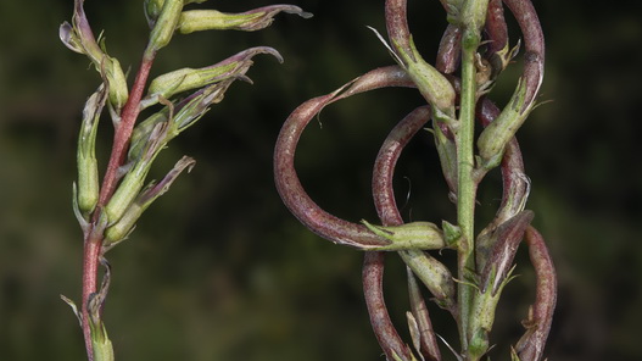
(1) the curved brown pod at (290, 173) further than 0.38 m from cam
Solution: No.
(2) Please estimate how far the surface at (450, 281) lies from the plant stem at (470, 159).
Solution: ~0.016 m.
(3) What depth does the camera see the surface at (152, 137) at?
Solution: ~0.212 m.
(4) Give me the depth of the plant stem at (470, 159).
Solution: ~0.200 m.
